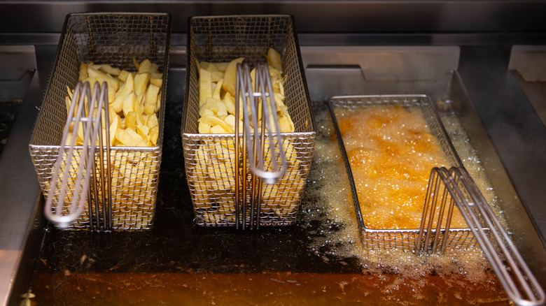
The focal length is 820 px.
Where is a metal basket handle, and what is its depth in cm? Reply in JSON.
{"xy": [257, 140], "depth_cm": 88.8}
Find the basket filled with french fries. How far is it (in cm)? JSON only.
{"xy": [127, 105], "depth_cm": 107.4}
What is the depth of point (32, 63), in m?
1.198
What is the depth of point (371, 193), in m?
1.088
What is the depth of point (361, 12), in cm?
124.1
